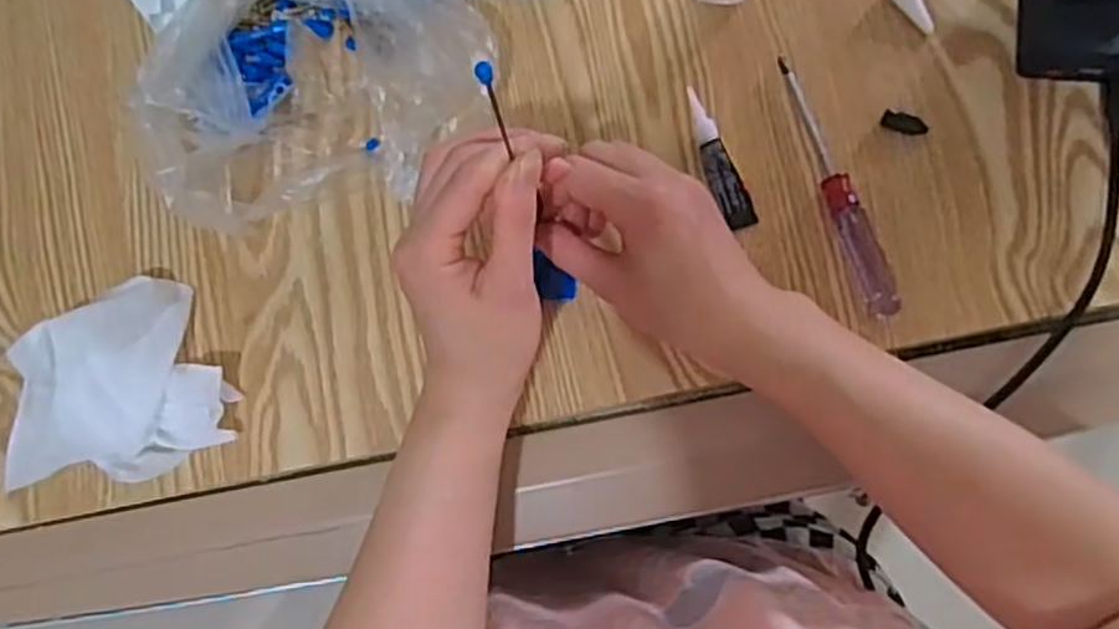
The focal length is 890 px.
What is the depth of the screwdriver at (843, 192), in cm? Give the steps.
Edge pixels: (784, 59), (888, 318)
True span across the line of sight ~ 14.8 cm
Span in the image = sqrt((888 - 784)**2 + (318 - 59)**2) = 279 px
Depth = focal length * true span / span in the image = 890 * 14.8 / 279 = 47.2 cm
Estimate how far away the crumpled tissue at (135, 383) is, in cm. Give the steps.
Edge pixels: (18, 396), (240, 396)
True span across the line of sight ~ 12.1 cm
Span in the image = 240 - 18 = 222 px
Depth = focal length * true span / span in the image = 890 * 12.1 / 222 = 48.5 cm
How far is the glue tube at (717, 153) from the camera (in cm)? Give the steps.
Edge pixels: (686, 93), (752, 228)
True span across the line of sight ~ 8.2 cm
Span in the image = sqrt((752 - 686)**2 + (228 - 93)**2) = 150 px
Depth = focal length * true span / span in the image = 890 * 8.2 / 150 = 48.7 cm
